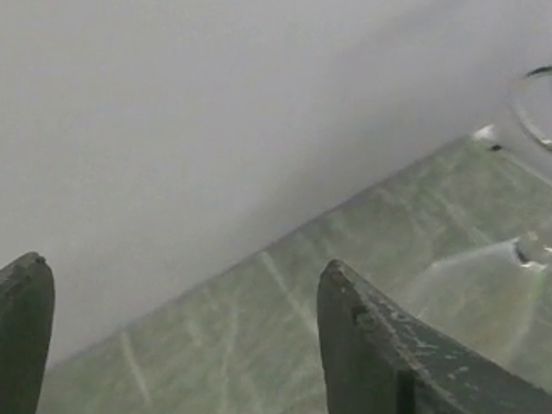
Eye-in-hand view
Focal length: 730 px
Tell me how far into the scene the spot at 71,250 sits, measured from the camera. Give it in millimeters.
I'd say 460 millimeters.
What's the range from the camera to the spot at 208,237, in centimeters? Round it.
Around 57 centimeters.
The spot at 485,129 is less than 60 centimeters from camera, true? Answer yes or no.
No
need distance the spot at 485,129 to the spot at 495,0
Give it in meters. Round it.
I get 0.19 meters.
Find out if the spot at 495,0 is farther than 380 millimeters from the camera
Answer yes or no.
Yes
